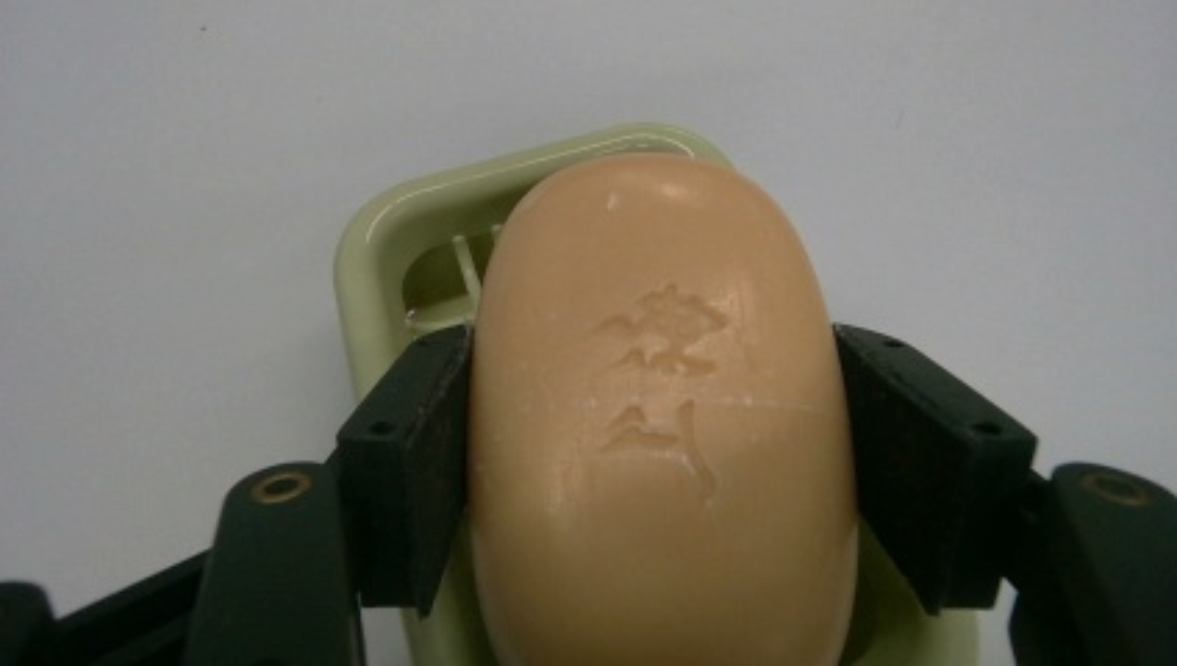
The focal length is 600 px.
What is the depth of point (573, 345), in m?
0.078
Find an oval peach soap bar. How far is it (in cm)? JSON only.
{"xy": [664, 514], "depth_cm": 7.1}
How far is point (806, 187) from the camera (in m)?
0.163
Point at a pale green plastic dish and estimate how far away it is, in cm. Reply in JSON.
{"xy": [417, 237], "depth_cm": 12.5}
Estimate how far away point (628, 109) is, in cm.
17.4
